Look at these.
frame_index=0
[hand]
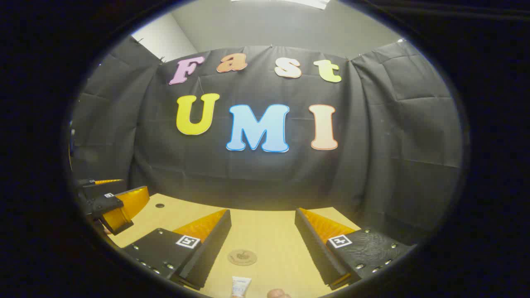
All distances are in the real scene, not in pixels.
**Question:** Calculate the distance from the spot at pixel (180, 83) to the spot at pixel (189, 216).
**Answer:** approx. 35.6 inches

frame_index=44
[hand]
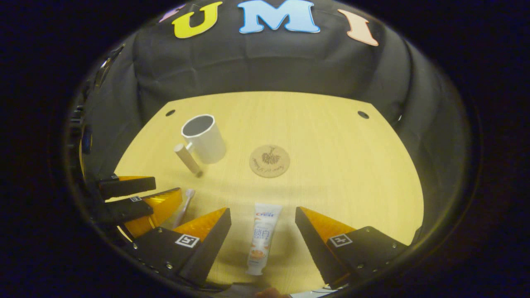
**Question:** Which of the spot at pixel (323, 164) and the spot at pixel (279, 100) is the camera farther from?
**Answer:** the spot at pixel (279, 100)

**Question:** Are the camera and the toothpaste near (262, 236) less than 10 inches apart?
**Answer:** yes

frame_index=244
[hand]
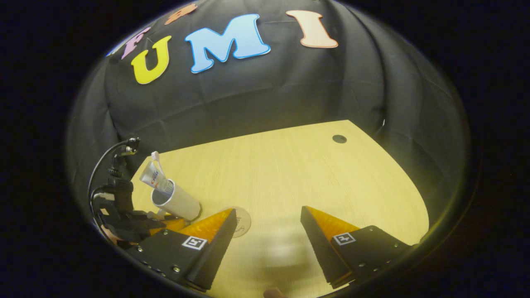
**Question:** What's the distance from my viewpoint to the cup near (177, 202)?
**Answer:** approx. 7.6 inches

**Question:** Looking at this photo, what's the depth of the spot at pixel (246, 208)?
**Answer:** approx. 10.1 inches

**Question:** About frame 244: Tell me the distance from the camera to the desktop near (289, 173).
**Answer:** approx. 12.8 inches

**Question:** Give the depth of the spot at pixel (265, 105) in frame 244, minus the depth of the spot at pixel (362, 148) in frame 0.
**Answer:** -5.7 inches

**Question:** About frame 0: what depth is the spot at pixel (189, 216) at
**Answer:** approx. 17.5 inches

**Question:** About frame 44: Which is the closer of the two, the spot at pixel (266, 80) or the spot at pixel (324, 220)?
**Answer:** the spot at pixel (324, 220)

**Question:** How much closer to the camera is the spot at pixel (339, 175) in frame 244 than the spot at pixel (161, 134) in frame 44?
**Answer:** 3.0 inches

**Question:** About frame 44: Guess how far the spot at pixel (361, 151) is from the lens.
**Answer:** approx. 11.4 inches

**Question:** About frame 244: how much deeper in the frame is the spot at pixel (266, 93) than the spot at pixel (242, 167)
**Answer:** approx. 4.4 inches

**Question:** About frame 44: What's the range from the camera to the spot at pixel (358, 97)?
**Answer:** approx. 17.1 inches

